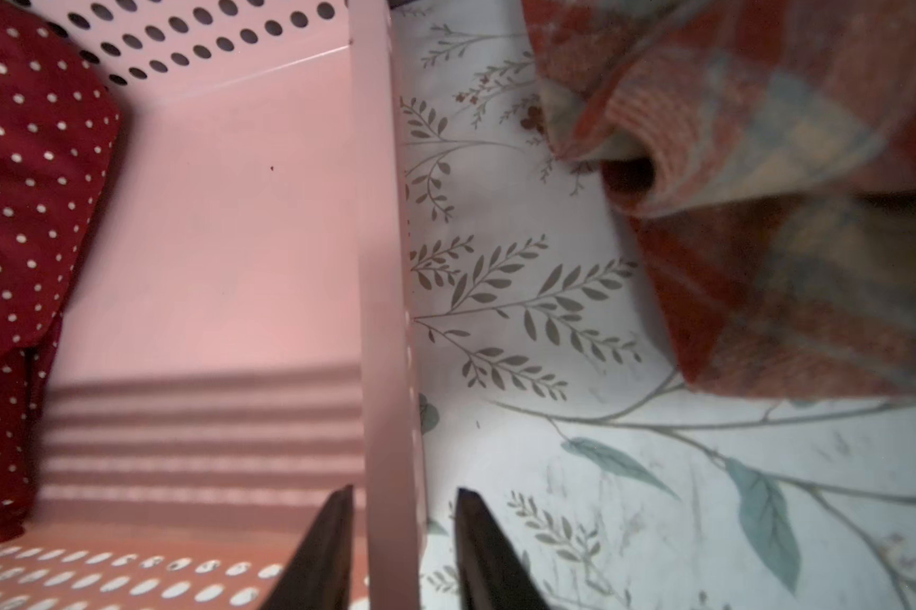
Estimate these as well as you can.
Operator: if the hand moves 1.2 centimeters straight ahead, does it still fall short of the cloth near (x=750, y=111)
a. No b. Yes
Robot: b
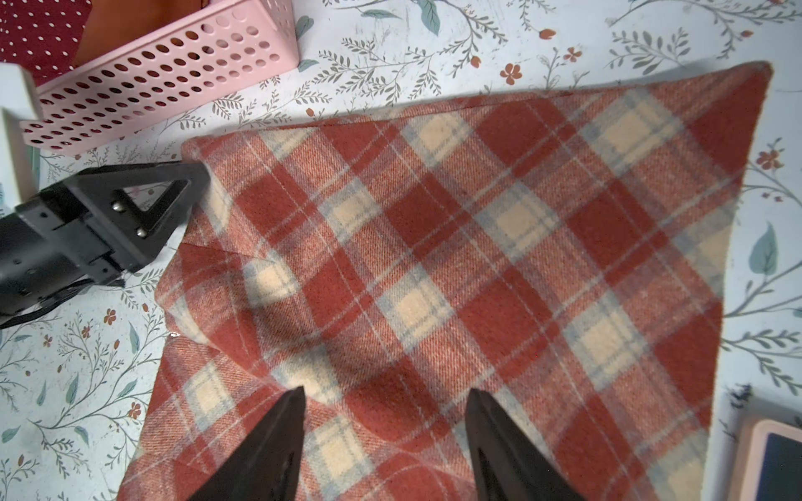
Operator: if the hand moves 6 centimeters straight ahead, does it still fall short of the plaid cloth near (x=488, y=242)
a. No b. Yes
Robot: b
